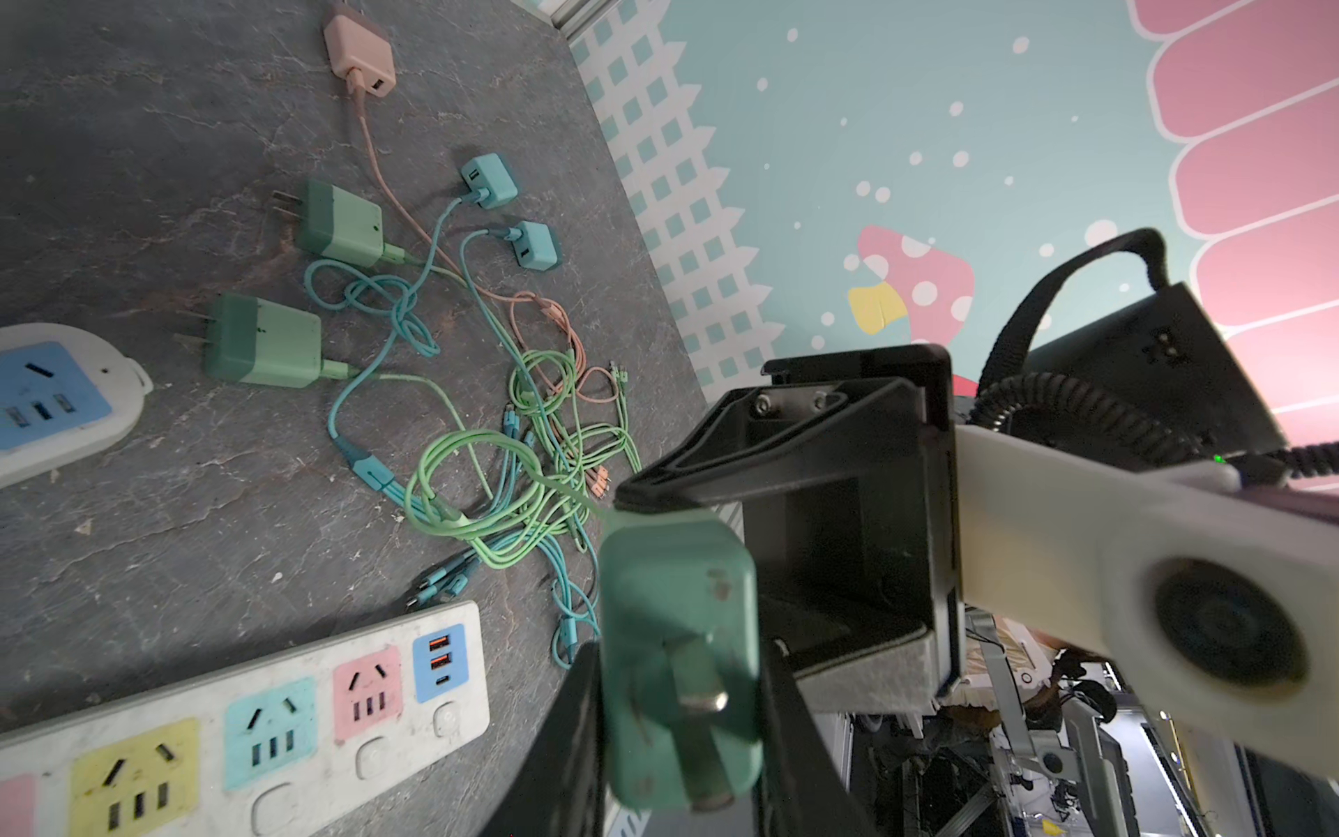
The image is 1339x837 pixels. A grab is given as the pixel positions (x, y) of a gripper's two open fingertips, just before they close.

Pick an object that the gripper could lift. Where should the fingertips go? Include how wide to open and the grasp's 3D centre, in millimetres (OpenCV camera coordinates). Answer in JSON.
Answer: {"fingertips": [[508, 219], [525, 277]], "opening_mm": 60, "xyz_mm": [-167, -151, 486]}

